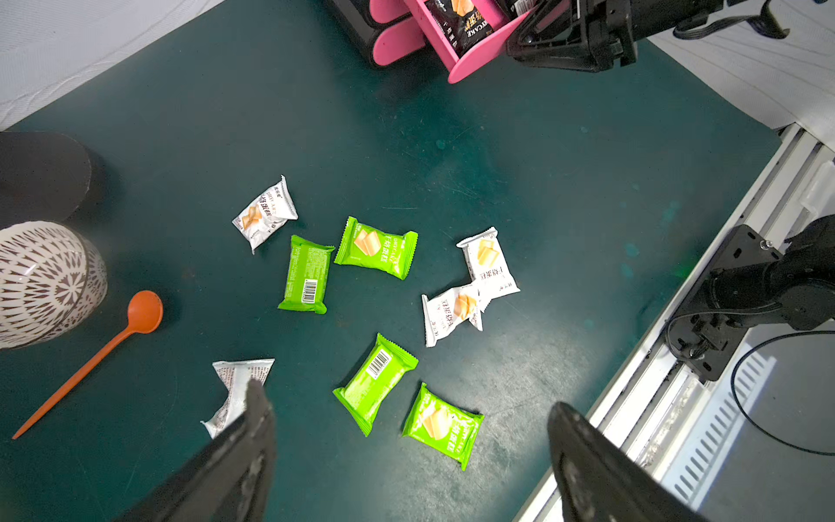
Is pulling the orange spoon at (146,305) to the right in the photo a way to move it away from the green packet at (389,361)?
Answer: No
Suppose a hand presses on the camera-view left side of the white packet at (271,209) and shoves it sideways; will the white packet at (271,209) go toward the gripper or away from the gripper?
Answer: Toward the gripper
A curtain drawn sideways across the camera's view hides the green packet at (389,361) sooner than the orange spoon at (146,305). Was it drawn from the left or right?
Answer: Right
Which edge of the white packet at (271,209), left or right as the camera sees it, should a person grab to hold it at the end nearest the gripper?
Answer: Right
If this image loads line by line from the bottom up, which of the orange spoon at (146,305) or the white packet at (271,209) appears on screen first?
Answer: The orange spoon
